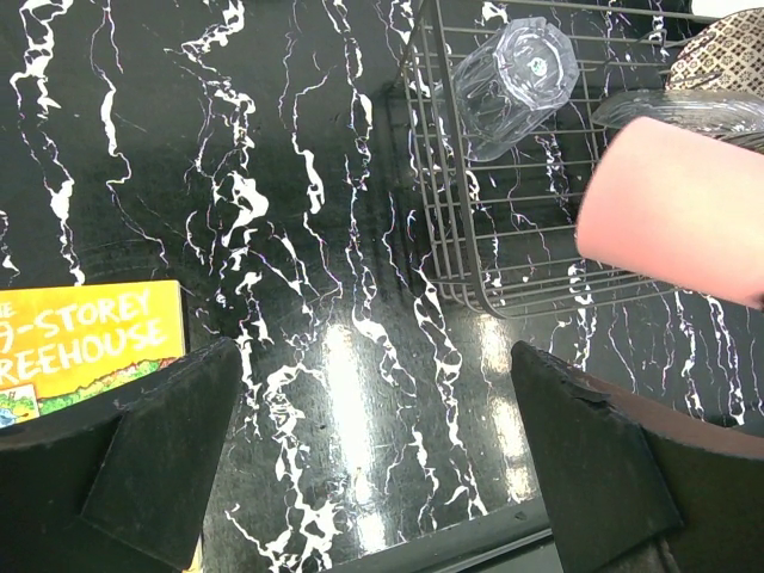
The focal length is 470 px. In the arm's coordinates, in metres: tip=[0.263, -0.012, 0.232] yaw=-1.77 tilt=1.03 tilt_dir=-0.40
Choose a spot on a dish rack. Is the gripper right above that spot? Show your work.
Dish rack: pixel (505, 259)
Where the gripper would land: (288, 351)
Offset right in the picture ≈ 0.194 m
Offset up in the picture ≈ 0.087 m
Picture right, in the arm's axes = (cos(yaw), sin(yaw)) = (cos(-1.77), sin(-1.77)) = (-0.198, -0.980)
Picture up, in the arm's axes = (-sin(yaw), cos(yaw)) = (0.980, -0.198)
Move = offset right × picture right + offset up × picture up = 0.194 × (-0.198, -0.980) + 0.087 × (0.980, -0.198) = (0.047, -0.207) m
Goal = tip + move = (0.263, -0.012) + (0.047, -0.207) = (0.310, -0.219) m
Distance to move = √(0.047² + (-0.207)²) = 0.212 m
Lined up (within 0.02 m)? 0.212 ≥ 0.02, so no
